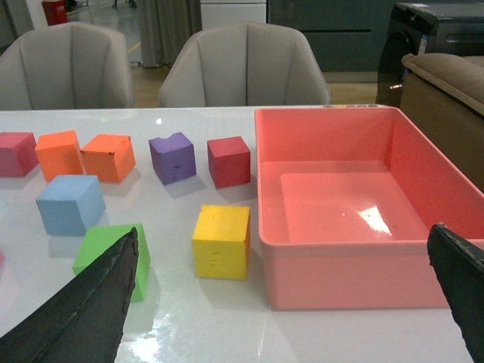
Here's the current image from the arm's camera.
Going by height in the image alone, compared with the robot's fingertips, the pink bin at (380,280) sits lower.
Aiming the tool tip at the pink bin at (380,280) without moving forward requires 5.1 inches to the right and 8.2 inches down.
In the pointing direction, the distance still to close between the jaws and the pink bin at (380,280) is 6.4 inches.
